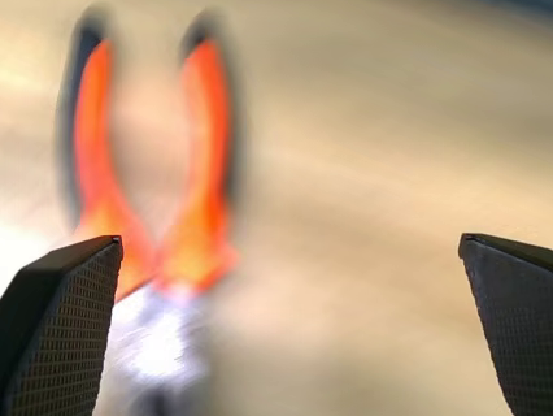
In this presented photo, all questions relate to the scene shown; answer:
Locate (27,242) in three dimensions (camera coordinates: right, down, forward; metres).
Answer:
(-0.082, 0.011, 0.164)

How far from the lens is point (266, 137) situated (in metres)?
0.197

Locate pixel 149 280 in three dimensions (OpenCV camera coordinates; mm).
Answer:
(-40, 23, 159)

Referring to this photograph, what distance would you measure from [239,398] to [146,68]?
0.125 meters

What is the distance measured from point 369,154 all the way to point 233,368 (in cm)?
9.8

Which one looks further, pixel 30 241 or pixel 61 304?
pixel 30 241

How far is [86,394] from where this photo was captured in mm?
80

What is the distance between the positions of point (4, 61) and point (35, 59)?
1.1 cm

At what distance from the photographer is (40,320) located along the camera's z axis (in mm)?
64

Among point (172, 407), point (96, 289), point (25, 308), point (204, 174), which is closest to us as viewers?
point (25, 308)

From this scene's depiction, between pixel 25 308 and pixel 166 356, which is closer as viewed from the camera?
pixel 25 308

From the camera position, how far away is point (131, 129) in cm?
18.4

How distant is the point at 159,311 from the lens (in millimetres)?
157

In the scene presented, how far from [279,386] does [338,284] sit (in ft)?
0.133

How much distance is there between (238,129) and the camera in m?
0.195

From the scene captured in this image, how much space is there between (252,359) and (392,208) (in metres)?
0.078

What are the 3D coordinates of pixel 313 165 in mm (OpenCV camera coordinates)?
(14, -16, 198)

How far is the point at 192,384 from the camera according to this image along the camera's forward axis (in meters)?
0.155

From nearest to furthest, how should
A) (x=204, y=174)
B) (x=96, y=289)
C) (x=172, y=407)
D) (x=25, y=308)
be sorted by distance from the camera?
(x=25, y=308), (x=96, y=289), (x=172, y=407), (x=204, y=174)

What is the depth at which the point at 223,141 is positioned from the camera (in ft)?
0.610

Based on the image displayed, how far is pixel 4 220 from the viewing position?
16.5cm

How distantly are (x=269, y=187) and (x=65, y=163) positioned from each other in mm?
73
